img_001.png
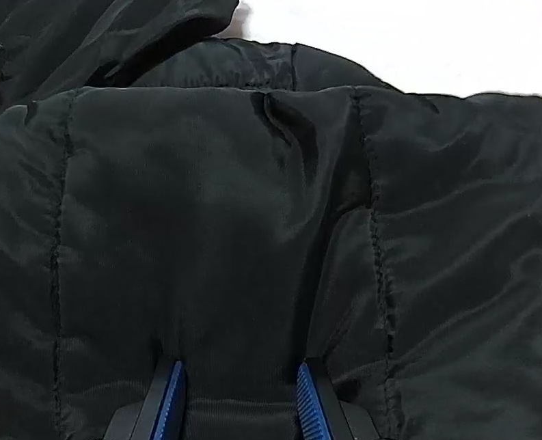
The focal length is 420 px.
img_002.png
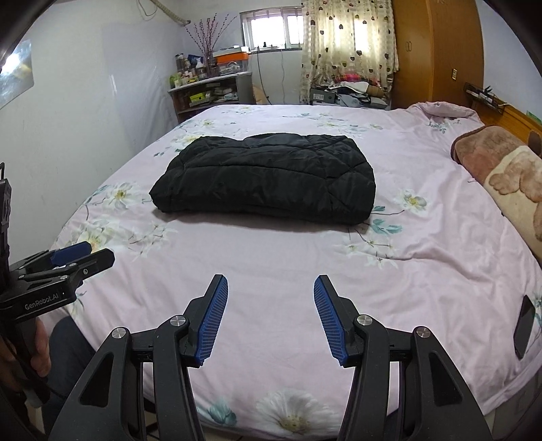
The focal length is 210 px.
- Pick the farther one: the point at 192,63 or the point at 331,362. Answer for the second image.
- The point at 192,63.
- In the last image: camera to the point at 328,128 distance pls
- 79.0 cm.
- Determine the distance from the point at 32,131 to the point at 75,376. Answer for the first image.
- 8.5 cm.
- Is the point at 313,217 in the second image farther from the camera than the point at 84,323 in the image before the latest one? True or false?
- True.
